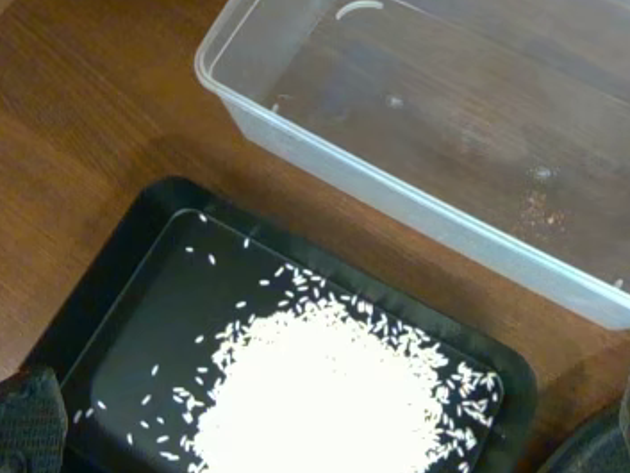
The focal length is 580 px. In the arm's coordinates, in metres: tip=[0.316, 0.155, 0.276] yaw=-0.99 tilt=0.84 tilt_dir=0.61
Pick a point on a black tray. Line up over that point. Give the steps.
Black tray: pixel (154, 297)
Where the gripper would land: (356, 413)
Gap right in the picture ≈ -0.136 m
Gap up in the picture ≈ 0.071 m
Picture right, in the arm's axes = (cos(yaw), sin(yaw)) = (cos(-0.99), sin(-0.99)) = (0.549, -0.836)
Picture up, in the arm's axes = (-sin(yaw), cos(yaw)) = (0.836, 0.549)
Move = gap right × picture right + gap up × picture up = -0.136 × (0.549, -0.836) + 0.071 × (0.836, 0.549) = (-0.015, 0.153) m
New position = tip + move = (0.316, 0.155) + (-0.015, 0.153) = (0.301, 0.308) m
Distance to move = √((-0.015)² + 0.153²) = 0.154 m
Lined up to begin with (within 0.02 m)? 0.154 ≥ 0.02, so no
